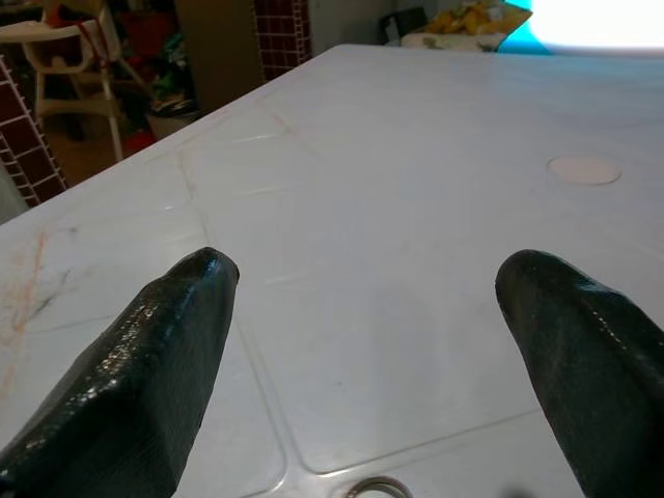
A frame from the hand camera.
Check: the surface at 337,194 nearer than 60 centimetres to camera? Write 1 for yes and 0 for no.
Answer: 1
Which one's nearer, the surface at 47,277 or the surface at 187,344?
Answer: The surface at 187,344.
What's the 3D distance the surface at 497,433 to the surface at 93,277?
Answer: 24.2 centimetres.
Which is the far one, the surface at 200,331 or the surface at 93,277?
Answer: The surface at 93,277.
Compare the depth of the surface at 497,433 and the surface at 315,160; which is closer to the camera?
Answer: The surface at 497,433.
